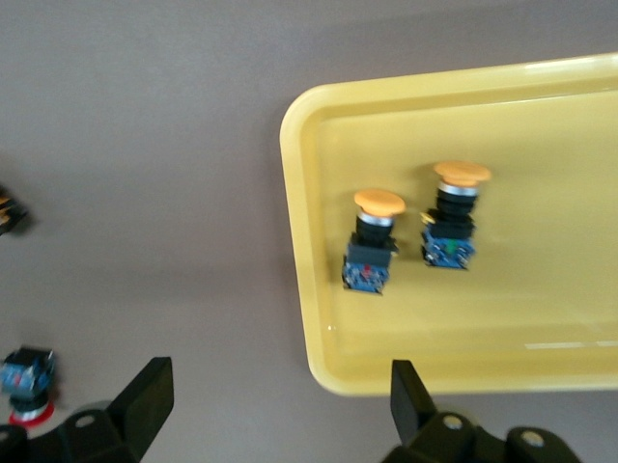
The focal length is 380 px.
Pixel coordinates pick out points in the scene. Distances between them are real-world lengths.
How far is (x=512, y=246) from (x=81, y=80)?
0.376 meters

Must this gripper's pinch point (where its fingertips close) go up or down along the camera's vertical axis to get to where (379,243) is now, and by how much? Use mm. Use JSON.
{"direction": "up", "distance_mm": 52}

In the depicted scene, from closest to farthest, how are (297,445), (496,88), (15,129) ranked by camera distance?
1. (496,88)
2. (15,129)
3. (297,445)

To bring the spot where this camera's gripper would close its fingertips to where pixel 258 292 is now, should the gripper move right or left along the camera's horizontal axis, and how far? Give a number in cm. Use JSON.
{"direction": "left", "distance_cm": 3.8}

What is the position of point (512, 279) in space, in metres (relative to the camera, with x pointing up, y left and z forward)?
(-0.040, -0.174, 0.322)

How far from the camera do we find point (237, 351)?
1.218 ft

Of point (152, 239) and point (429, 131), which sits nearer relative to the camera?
point (429, 131)

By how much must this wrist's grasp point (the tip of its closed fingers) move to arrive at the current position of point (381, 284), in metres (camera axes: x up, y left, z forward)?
(0.019, -0.067, 0.137)

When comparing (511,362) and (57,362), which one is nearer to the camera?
(511,362)

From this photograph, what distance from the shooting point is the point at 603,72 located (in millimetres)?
244

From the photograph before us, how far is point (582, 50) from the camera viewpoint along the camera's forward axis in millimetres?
260

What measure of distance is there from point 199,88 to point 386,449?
1.309 feet

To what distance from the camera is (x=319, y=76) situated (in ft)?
0.917

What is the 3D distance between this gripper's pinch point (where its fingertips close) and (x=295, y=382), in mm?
233

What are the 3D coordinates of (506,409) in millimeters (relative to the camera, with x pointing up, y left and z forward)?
(-176, -194, 368)

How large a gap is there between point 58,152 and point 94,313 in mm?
158

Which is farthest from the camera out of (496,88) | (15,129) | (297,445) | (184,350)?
(297,445)

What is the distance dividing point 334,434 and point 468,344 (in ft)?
0.567

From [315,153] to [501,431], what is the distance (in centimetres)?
33.8

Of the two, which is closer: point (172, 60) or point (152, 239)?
point (172, 60)

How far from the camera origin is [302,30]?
0.270 m

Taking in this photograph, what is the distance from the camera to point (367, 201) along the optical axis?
0.278m

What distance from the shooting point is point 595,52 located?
0.851ft

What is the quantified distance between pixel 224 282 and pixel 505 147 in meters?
0.262

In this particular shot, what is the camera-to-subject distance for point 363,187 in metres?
0.306

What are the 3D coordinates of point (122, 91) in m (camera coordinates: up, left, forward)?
(0.113, 0.150, 0.294)

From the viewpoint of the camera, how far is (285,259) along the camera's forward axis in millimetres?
333
